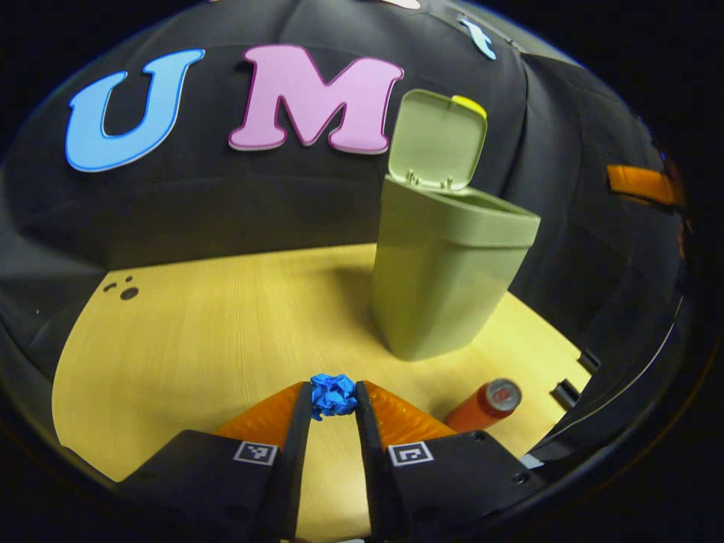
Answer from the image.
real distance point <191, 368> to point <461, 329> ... 0.393 m
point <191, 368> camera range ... 0.251 m
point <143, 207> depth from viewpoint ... 0.298 m
